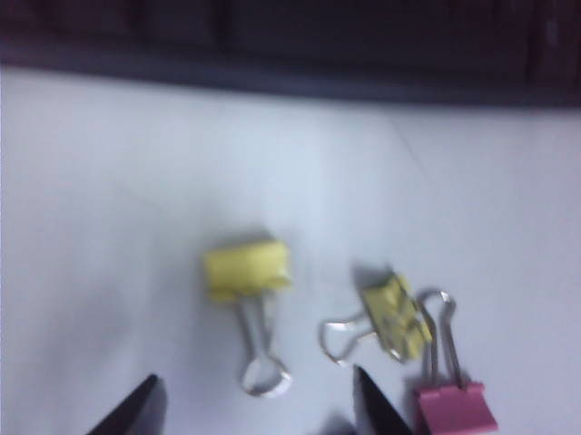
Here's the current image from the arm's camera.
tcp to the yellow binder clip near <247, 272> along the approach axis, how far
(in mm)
36
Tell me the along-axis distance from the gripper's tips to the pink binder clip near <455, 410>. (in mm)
26
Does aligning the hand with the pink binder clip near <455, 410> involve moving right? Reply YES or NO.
YES.
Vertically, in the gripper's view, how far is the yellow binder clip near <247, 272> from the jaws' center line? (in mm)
5 up
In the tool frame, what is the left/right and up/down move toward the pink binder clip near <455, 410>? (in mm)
61 to the right and 43 down
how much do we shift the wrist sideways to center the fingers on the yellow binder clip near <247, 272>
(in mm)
6 to the left
